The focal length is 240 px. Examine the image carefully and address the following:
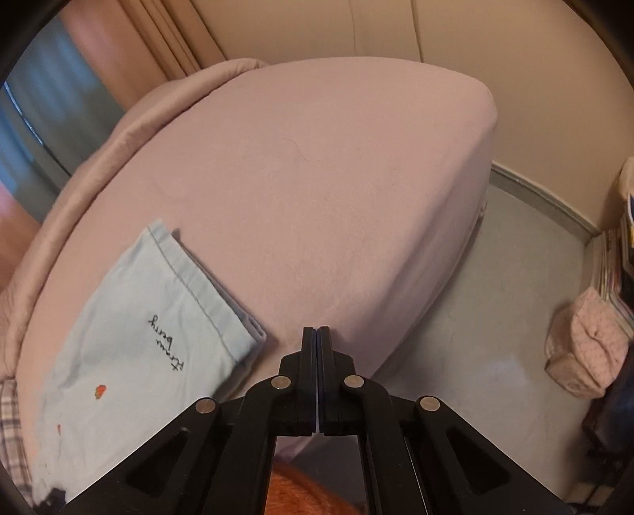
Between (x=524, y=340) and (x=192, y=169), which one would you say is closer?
(x=192, y=169)

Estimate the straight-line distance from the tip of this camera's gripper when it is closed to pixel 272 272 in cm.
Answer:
4.6

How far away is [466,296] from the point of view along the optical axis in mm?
590

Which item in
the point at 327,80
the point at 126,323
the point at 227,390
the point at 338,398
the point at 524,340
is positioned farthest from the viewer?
the point at 524,340

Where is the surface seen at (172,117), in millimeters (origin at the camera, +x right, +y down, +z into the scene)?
(-403, -436, 498)

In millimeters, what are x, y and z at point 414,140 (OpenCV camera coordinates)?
(79, -109, 168)

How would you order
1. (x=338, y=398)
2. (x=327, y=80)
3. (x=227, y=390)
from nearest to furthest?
(x=338, y=398), (x=227, y=390), (x=327, y=80)

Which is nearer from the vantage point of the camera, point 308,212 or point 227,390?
point 227,390

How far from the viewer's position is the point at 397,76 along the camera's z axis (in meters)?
0.252

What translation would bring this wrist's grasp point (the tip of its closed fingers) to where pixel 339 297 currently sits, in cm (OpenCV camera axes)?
(1.0, -2.5, -0.8)

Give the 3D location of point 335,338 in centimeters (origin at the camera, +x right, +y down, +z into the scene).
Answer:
(0.9, 3.1, 11.6)

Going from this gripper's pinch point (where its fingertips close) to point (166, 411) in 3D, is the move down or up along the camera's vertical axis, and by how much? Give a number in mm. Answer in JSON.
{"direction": "down", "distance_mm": 42}

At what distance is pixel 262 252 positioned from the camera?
0.474ft

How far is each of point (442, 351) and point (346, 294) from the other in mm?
547

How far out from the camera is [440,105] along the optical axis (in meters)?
0.192

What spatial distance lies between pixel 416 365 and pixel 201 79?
3.222ft

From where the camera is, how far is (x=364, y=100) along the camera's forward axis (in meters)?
0.222

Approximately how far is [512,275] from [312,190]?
72.4 cm

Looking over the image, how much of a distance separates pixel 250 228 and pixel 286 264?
4.3 cm

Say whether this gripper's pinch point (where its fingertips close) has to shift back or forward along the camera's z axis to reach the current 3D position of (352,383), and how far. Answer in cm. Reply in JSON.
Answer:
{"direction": "back", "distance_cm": 5.4}

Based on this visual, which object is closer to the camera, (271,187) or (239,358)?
(239,358)

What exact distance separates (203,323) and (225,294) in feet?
0.069

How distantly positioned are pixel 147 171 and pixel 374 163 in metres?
0.368

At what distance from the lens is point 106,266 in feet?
0.667

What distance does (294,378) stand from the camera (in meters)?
0.083

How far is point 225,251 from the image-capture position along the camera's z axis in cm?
15.4

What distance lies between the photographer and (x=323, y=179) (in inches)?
6.45
